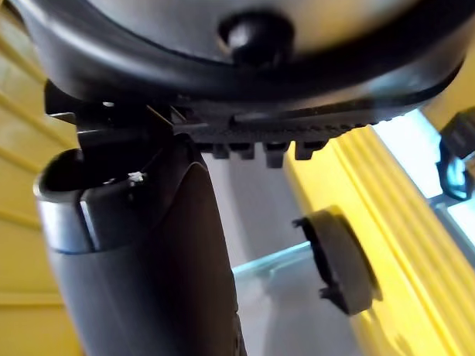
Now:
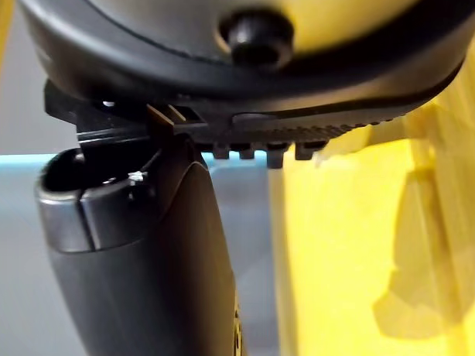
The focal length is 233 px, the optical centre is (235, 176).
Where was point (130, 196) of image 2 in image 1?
on the gripper
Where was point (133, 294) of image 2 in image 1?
on the gripper
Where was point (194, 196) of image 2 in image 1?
on the gripper
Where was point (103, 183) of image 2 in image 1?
on the gripper
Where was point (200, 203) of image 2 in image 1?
on the gripper
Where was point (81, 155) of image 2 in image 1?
on the gripper
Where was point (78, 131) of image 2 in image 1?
on the gripper
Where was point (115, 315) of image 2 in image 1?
on the gripper
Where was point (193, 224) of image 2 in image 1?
on the gripper
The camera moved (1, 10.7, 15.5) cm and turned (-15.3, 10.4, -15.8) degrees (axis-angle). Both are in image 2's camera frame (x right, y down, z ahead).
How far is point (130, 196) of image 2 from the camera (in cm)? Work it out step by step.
Same point in image 1: it moves with the camera, so can't triangulate
Depth by eye ~ 4.8 cm
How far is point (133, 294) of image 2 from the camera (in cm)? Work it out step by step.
Same point in image 1: it moves with the camera, so can't triangulate
Depth by eye ~ 5.3 cm
